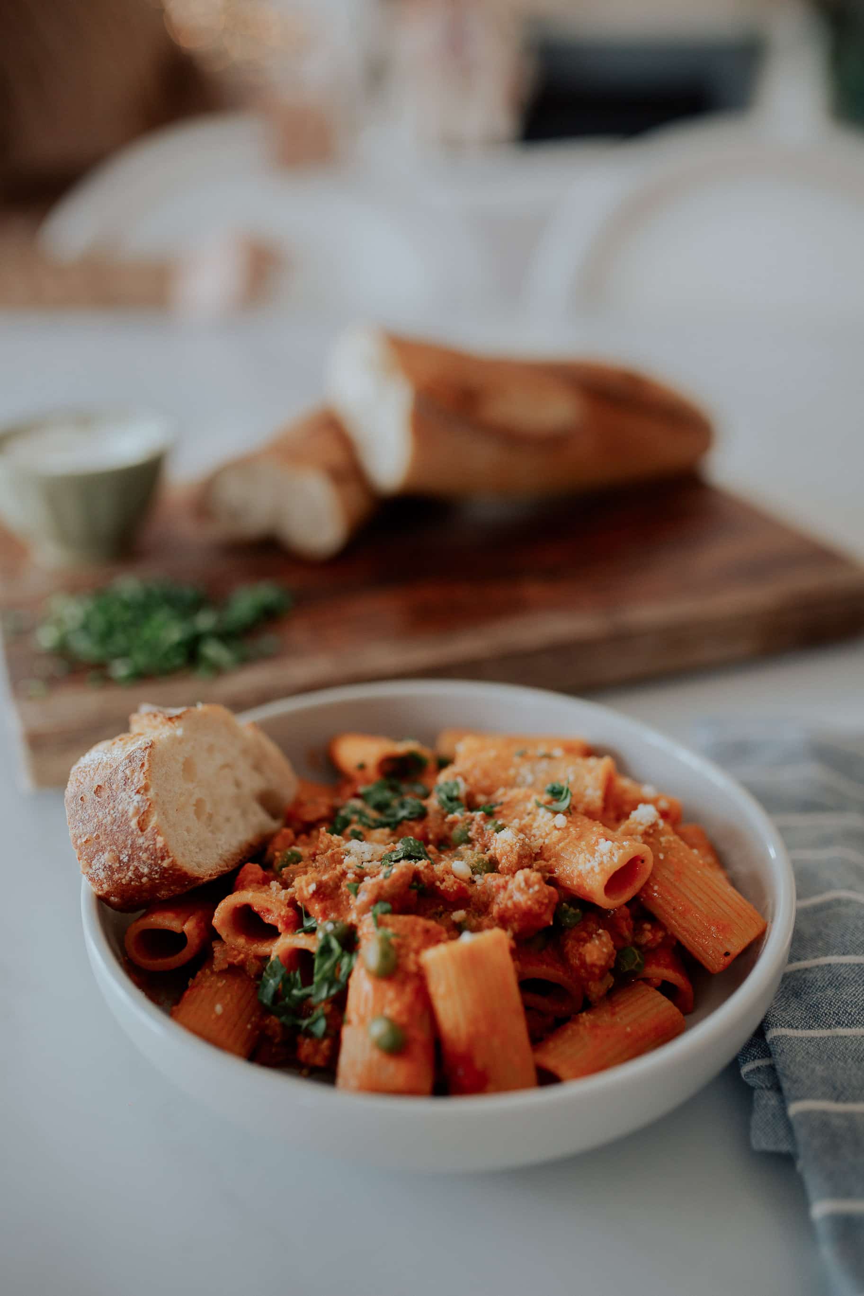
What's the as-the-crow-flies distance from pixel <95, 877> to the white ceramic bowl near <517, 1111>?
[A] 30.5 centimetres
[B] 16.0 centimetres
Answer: B
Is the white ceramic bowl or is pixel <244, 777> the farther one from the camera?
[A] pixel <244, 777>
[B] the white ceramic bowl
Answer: A
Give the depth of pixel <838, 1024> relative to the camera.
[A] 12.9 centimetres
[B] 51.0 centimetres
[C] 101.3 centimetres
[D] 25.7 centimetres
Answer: B
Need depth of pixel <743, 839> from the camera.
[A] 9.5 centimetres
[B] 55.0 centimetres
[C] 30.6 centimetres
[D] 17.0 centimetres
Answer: B
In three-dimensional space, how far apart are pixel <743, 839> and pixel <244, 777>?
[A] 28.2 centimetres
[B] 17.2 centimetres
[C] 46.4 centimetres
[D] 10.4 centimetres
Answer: B
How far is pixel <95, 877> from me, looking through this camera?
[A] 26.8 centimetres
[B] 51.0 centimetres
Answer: B
